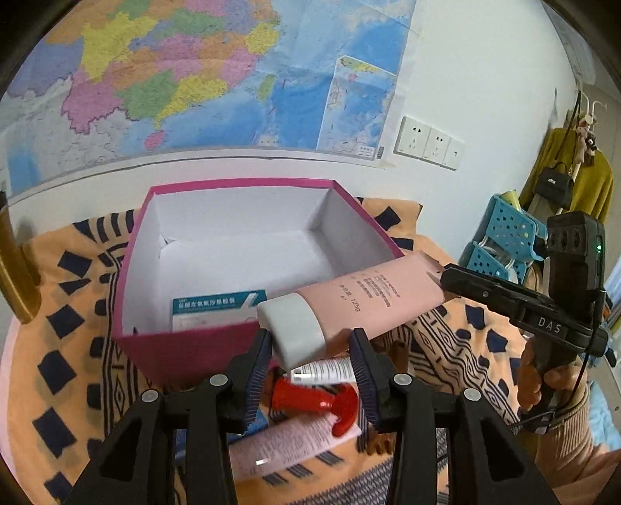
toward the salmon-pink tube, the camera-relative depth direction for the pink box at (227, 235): closer
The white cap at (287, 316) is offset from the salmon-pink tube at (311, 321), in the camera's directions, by 12 mm to the left, 3 mm up and 0 mm back.
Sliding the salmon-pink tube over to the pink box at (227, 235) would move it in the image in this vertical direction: up.
